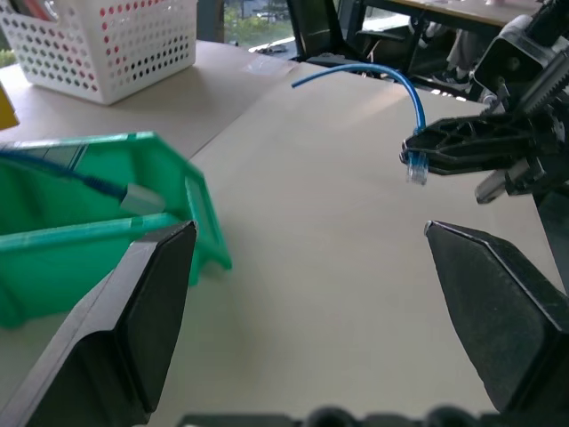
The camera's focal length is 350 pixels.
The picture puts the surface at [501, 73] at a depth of 23.8 cm.
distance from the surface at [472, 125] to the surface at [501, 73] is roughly 6.0 cm
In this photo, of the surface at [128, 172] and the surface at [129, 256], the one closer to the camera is the surface at [129, 256].
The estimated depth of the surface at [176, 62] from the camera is 56.4 cm.
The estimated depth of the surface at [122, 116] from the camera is 44.9 cm.
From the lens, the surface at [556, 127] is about 20.6 cm away.
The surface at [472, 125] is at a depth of 21.4 cm.
